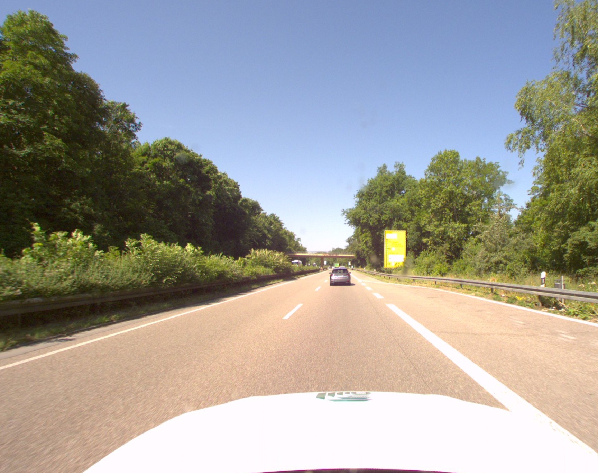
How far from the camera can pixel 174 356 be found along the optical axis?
19.5 ft

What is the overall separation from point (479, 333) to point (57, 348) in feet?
28.3

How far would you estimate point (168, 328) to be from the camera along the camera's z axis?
8.80 meters

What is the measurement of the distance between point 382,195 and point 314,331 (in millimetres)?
43886

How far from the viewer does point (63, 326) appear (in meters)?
8.60

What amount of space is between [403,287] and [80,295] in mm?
19191

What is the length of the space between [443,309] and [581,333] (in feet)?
15.5

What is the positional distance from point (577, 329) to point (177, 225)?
5792 cm

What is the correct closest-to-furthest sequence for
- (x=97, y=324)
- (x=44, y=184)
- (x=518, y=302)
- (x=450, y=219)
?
(x=97, y=324) < (x=518, y=302) < (x=44, y=184) < (x=450, y=219)

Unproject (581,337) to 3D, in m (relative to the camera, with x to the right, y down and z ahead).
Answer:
(5.89, 2.05, 6.20)

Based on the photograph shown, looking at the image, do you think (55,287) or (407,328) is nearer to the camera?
(407,328)

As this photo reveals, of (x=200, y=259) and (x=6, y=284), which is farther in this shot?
(x=200, y=259)

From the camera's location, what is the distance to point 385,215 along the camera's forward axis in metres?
47.5

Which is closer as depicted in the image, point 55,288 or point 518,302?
point 55,288

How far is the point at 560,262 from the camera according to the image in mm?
14634

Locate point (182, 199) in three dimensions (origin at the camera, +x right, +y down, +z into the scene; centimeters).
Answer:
(-1722, -529, 5389)

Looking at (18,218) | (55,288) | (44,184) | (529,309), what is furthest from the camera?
(44,184)

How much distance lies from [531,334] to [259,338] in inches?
233

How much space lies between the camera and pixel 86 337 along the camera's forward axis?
7.94 meters

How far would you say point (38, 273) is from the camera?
8.87 metres

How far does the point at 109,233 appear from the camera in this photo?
32200 mm

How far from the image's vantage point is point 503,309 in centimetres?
1056

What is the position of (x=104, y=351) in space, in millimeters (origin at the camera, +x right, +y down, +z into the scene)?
(-3528, 2116, 6499)
